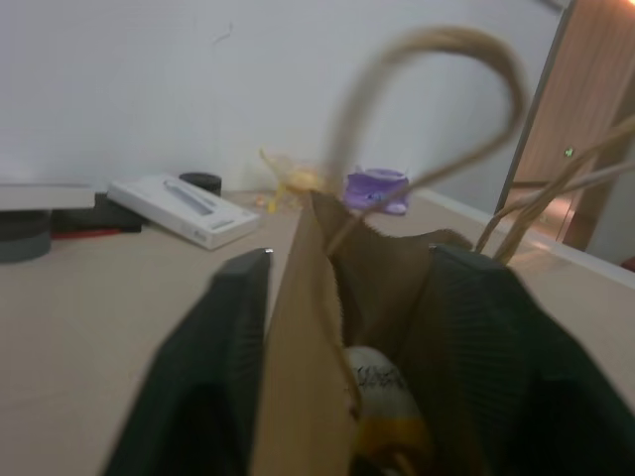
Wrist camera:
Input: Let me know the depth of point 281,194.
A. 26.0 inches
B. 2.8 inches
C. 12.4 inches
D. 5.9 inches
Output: A. 26.0 inches
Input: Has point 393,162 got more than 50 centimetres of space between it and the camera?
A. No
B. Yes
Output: B. Yes
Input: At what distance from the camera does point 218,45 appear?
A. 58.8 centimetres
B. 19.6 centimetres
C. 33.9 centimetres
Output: A. 58.8 centimetres
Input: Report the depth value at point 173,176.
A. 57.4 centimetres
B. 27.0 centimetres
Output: A. 57.4 centimetres
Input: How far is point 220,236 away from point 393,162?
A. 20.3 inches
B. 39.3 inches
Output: A. 20.3 inches
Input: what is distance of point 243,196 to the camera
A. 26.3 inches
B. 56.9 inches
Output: A. 26.3 inches
